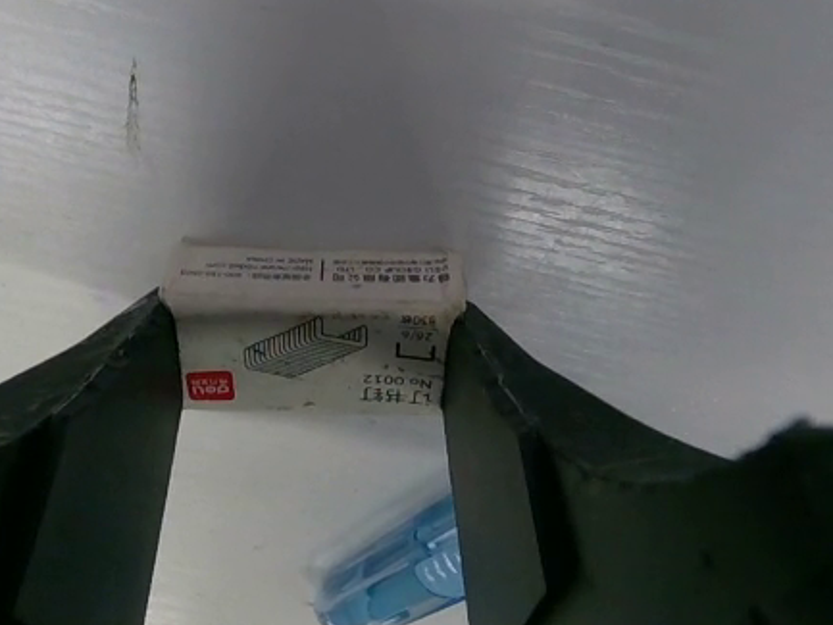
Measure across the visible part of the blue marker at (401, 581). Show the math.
Real size ~ 2.2 cm
Opposite edges: (374, 541), (424, 615)
Size in the image = sqrt((424 - 374)**2 + (615 - 541)**2) = 89 px
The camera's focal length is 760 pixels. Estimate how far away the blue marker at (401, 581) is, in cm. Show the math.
Distance = focal length * real size / size in the image = 760 * 2.2 / 89 = 18.8 cm
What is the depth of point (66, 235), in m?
0.14
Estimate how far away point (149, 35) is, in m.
0.12
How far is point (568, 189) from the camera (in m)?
0.14
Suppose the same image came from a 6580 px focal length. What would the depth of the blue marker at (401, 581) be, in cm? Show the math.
Distance = focal length * real size / size in the image = 6580 * 2.2 / 89 = 162.7 cm
